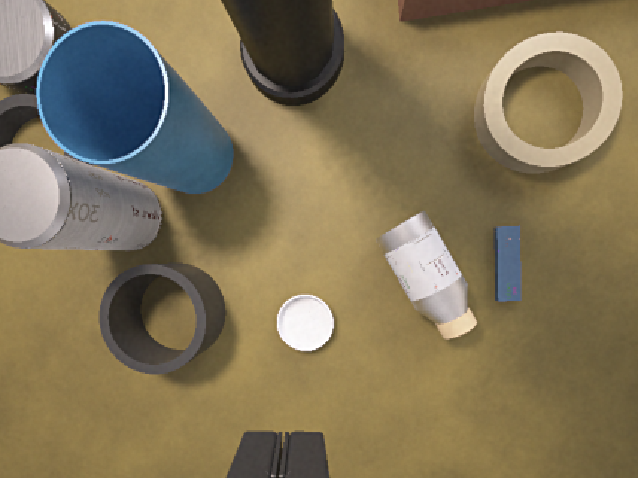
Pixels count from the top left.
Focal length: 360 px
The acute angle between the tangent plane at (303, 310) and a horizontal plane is 0°.
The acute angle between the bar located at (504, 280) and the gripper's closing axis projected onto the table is 87°.
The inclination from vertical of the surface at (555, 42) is 89°.
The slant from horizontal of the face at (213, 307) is 90°.
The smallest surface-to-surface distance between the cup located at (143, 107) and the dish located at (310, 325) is 4.9 inches.
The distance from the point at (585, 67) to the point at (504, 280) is 7.1 inches.
